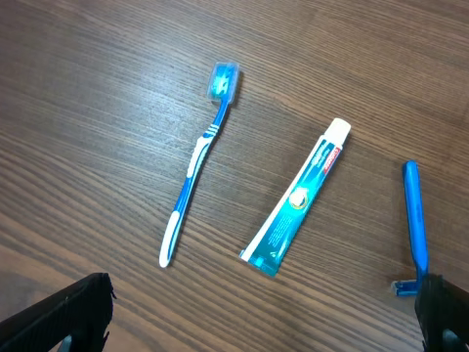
fingertip advance needed to reach the toothpaste at [264, 252] - 142 millimeters
